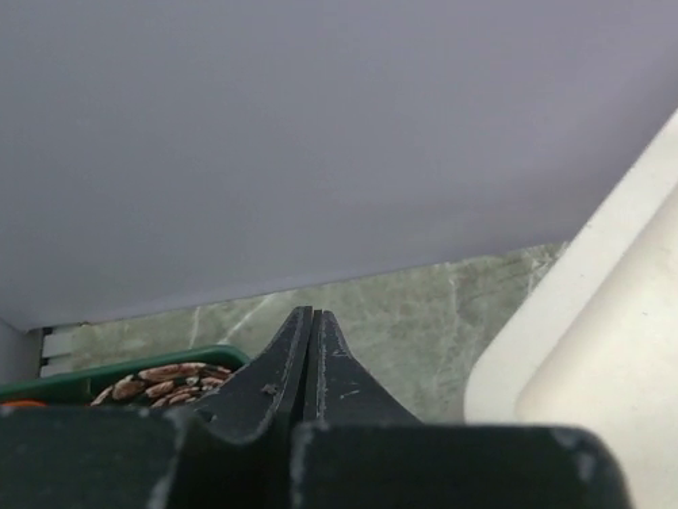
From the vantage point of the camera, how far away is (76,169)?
0.321 m

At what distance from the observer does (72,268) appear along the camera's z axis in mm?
413

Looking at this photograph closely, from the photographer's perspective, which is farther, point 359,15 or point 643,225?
point 359,15

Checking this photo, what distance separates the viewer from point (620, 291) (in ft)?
0.632

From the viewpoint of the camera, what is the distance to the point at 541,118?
342mm

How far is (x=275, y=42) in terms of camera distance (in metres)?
0.265

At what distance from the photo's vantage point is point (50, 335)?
489 mm

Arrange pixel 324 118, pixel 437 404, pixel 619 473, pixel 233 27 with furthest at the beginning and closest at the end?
pixel 437 404 > pixel 324 118 > pixel 233 27 > pixel 619 473

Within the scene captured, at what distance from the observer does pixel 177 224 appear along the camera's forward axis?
0.383m

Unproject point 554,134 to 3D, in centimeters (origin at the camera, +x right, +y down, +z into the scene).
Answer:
(14.6, -8.1, 35.8)

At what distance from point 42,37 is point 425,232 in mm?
298

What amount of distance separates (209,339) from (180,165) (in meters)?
0.180

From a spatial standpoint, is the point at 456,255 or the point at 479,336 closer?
the point at 479,336

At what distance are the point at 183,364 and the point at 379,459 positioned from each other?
0.357m

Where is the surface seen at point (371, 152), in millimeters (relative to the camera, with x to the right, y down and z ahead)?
(21, -67, 346)

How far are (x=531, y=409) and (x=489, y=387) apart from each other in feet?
0.129

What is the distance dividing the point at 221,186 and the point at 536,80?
0.683 feet

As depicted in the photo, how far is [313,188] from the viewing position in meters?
0.372

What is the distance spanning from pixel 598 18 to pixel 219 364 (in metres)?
0.312

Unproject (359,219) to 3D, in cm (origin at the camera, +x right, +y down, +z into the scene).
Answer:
(1.6, -2.7, 41.1)

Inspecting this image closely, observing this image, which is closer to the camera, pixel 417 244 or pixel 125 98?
pixel 125 98

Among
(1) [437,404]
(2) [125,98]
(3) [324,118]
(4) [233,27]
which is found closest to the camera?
(4) [233,27]

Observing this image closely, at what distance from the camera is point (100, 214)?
362mm
